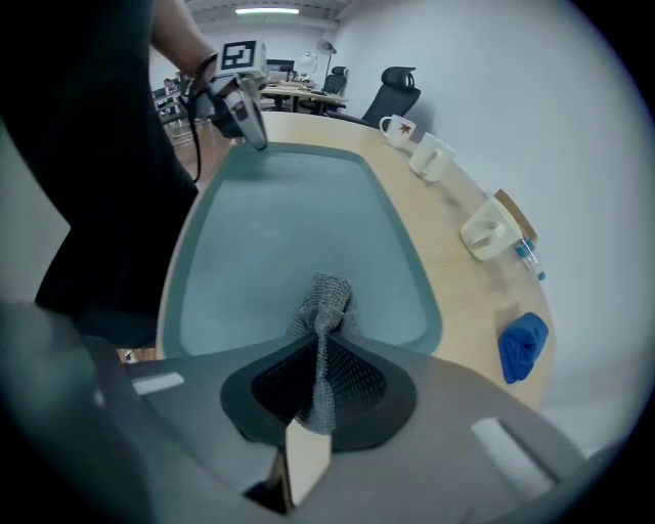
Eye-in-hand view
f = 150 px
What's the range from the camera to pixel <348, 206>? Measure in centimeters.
20 cm.
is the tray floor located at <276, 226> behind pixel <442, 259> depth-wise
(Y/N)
N.
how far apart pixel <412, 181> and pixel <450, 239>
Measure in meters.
0.16 m.
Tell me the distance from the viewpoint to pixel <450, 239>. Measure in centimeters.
22 cm.
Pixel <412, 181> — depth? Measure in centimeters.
29 cm.
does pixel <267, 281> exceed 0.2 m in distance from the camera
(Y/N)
N.
